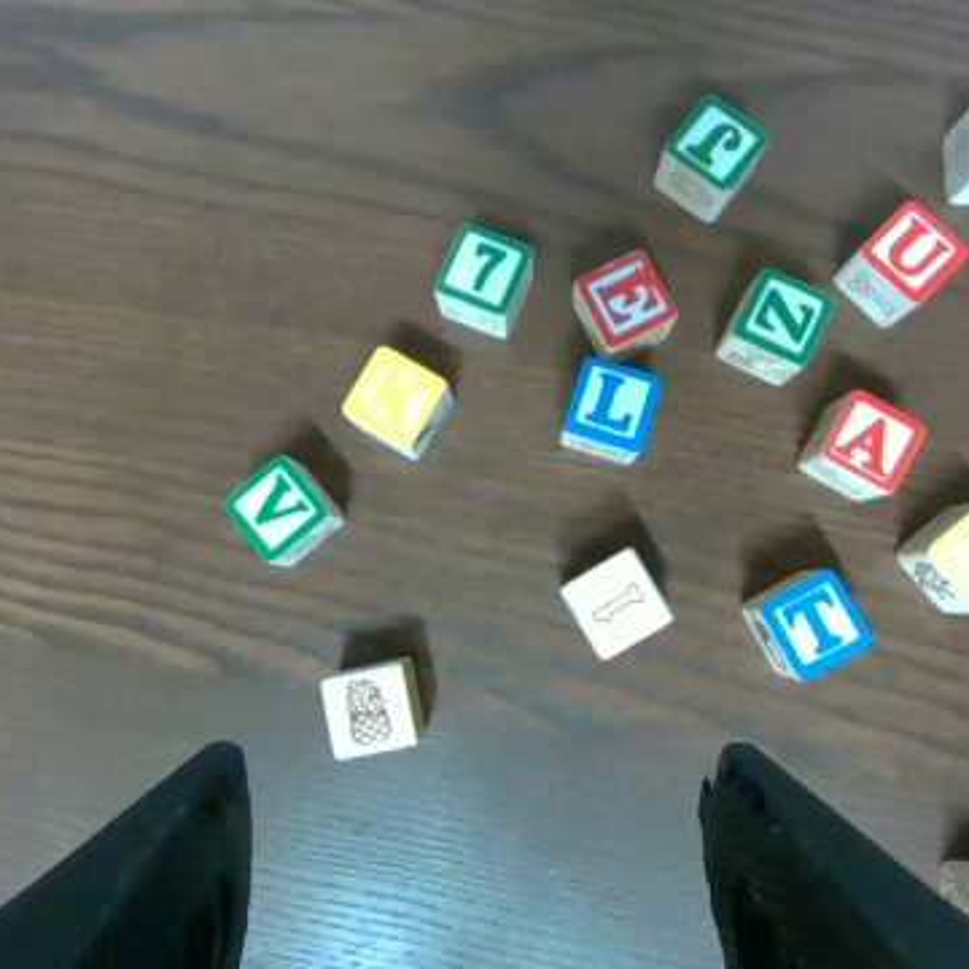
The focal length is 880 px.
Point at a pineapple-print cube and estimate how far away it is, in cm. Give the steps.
Pixel: (375, 717)
Edge pixels: (326, 720), (421, 699)
Size in the image = sqrt((421 - 326)^2 + (720 - 699)^2) = 97 px
True size: about 3.5 cm
Distance from the camera = focal length * true size / size in the image = 880 * 3.5 / 97 = 31.8 cm
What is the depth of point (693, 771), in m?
0.33
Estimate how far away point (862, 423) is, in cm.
31.5
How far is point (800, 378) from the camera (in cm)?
34.9
